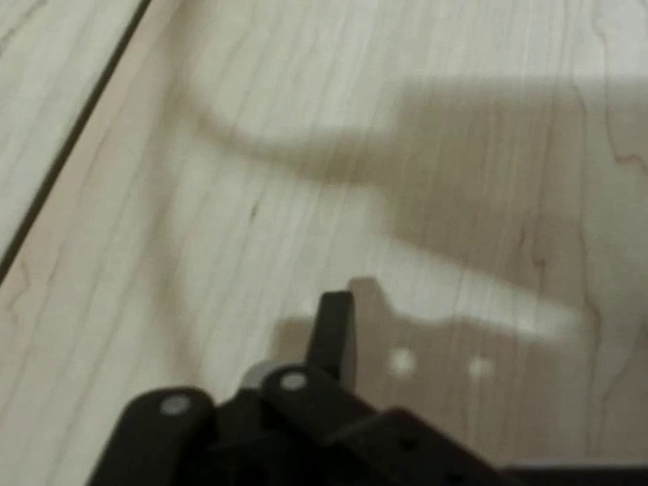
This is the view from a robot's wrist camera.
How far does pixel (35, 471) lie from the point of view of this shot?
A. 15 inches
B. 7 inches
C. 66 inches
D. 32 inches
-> B.
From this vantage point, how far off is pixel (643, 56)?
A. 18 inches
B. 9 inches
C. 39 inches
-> B.
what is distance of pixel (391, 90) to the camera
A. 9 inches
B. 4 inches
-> A.
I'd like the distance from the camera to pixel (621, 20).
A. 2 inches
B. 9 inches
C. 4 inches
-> B.
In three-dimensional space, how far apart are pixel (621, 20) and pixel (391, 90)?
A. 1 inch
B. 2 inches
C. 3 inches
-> C.
